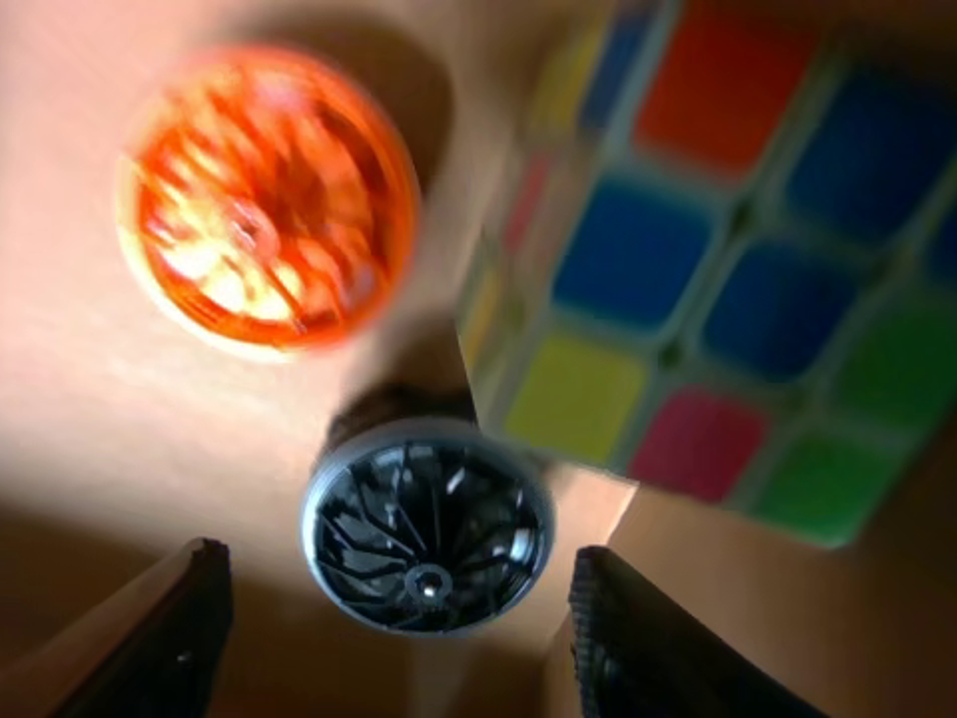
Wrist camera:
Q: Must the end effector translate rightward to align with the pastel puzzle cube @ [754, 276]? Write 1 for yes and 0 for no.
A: 1
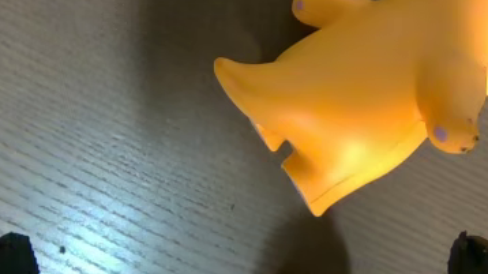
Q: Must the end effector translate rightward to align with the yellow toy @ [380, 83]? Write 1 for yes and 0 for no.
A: 1
